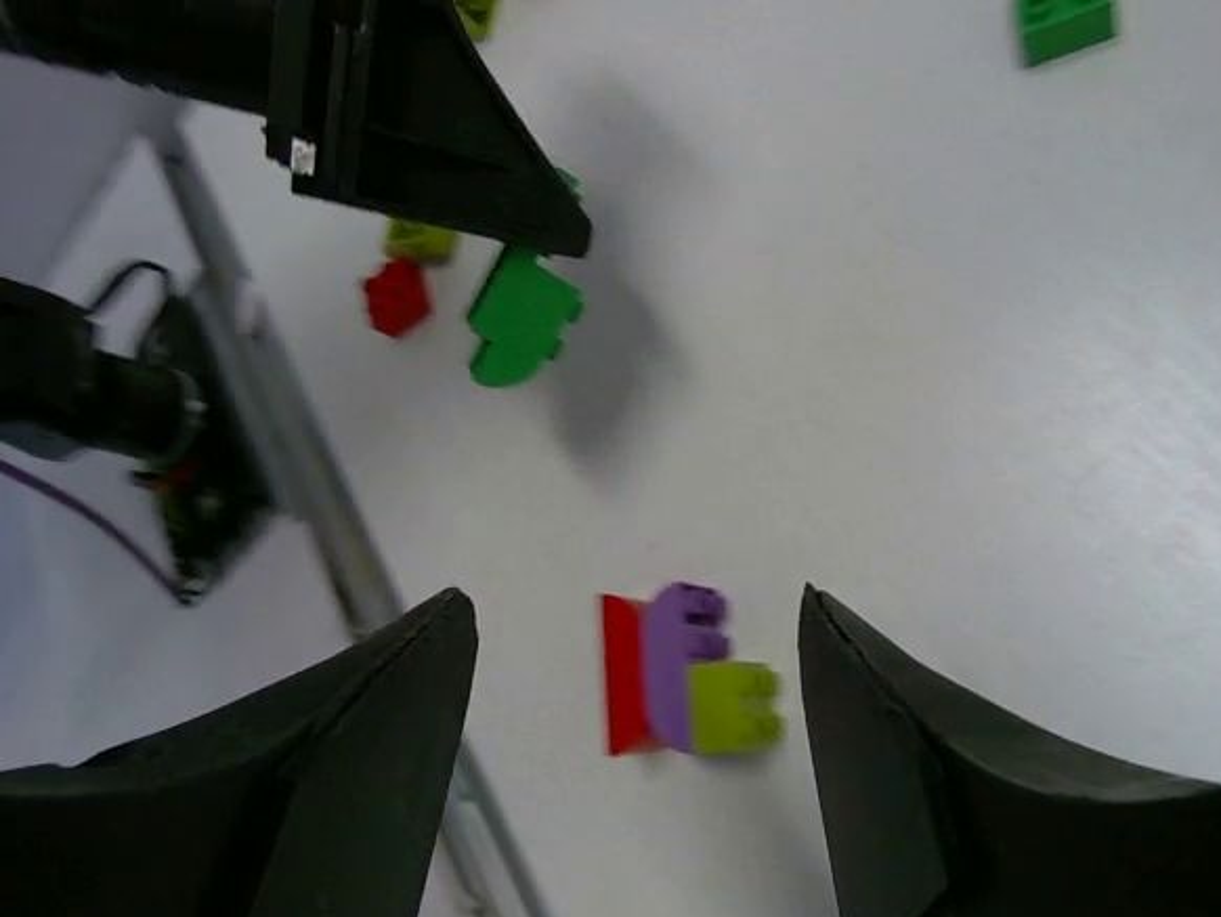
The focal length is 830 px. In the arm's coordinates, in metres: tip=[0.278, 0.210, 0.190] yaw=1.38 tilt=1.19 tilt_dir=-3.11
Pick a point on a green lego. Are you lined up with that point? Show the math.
Green lego: pixel (1056, 30)
Spot straight below the gripper: (888, 666)
Gap right in the image ≈ 0.081 m
Gap up in the image ≈ 0.221 m
Image right, in the arm's axes = (cos(yaw), sin(yaw)) = (cos(1.38), sin(1.38)) = (0.190, 0.982)
Image up, in the arm's axes = (-sin(yaw), cos(yaw)) = (-0.982, 0.190)
Move = gap right × image right + gap up × image up = 0.081 × (0.190, 0.982) + 0.221 × (-0.982, 0.190) = (-0.202, 0.122) m
Goal = tip + move = (0.278, 0.210) + (-0.202, 0.122) = (0.076, 0.332) m
Length of the move = √((-0.202)² + 0.122²) = 0.236 m
Lined up (within 0.02 m)? 0.236 ≥ 0.02, so no
